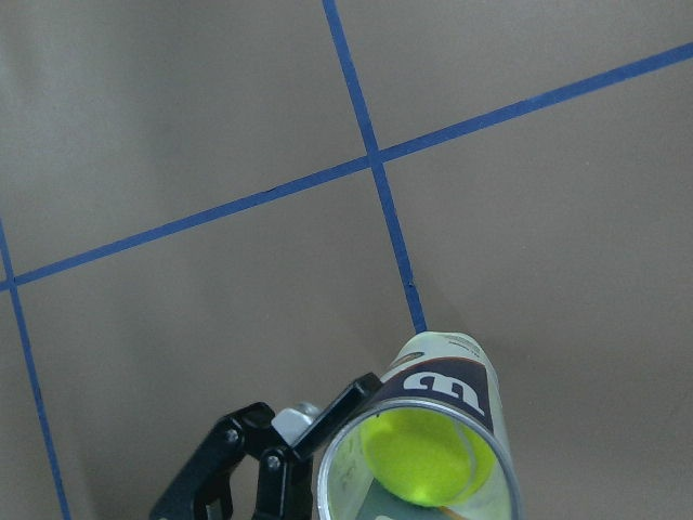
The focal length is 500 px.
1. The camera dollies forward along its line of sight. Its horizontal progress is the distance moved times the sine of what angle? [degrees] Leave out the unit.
17
